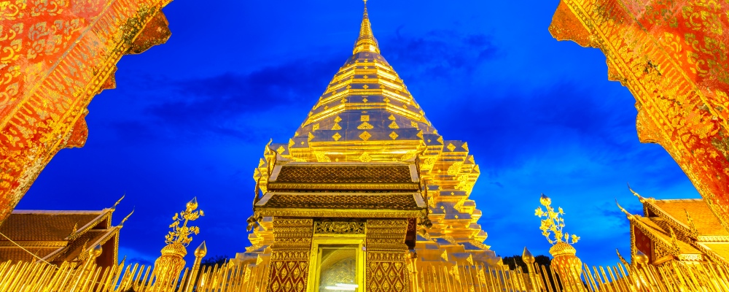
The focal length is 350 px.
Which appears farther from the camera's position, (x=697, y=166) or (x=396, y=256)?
(x=396, y=256)

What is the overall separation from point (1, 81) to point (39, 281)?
3.48m

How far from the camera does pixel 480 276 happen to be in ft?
20.5

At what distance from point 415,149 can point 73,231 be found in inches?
385

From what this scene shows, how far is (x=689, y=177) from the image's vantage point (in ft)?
11.7

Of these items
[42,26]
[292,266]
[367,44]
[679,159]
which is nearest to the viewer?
[42,26]

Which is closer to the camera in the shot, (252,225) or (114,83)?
(114,83)

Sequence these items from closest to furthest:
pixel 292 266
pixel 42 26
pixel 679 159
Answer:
1. pixel 42 26
2. pixel 679 159
3. pixel 292 266

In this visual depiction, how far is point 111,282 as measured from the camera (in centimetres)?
517

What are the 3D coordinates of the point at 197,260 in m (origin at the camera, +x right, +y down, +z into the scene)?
(-2.77, 1.89, 5.88)

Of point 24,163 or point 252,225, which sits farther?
point 252,225

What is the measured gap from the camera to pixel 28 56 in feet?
9.62

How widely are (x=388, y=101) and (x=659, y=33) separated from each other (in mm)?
11157

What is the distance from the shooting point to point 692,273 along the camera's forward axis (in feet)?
15.2

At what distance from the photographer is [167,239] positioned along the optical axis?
22.2ft

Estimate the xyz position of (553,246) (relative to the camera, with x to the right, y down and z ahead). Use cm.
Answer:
(328, 174, 615)

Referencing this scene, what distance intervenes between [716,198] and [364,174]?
165 inches

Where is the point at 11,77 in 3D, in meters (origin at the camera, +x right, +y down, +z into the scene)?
(-2.80, -0.55, 2.81)

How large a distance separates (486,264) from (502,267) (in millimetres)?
1593

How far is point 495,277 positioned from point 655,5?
560cm

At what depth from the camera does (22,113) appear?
2.95m

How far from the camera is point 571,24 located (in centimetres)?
555

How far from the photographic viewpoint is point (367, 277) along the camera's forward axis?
4961mm
